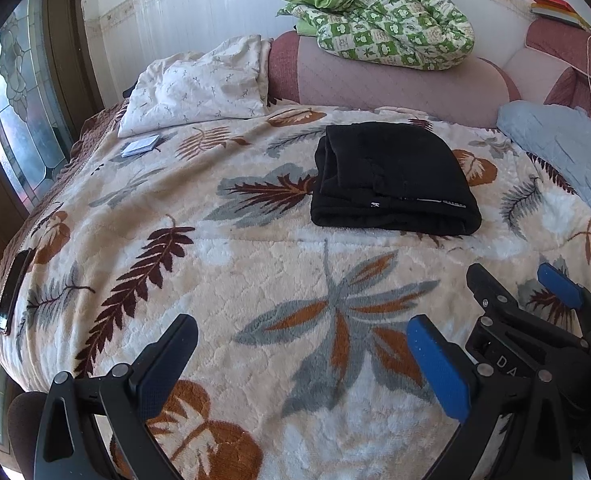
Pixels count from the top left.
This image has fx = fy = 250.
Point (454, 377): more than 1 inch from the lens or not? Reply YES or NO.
YES
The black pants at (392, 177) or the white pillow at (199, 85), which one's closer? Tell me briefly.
That would be the black pants.
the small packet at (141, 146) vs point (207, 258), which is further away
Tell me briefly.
The more distant is the small packet at (141, 146).
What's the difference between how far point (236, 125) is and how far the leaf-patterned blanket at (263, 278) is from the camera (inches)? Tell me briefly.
My estimate is 10.4 inches.
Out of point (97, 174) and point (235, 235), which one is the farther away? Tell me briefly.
Point (97, 174) is farther.
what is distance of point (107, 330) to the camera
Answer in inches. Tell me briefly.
Close to 6.8 inches.
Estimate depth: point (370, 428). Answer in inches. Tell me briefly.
Estimated at 4.8 inches.
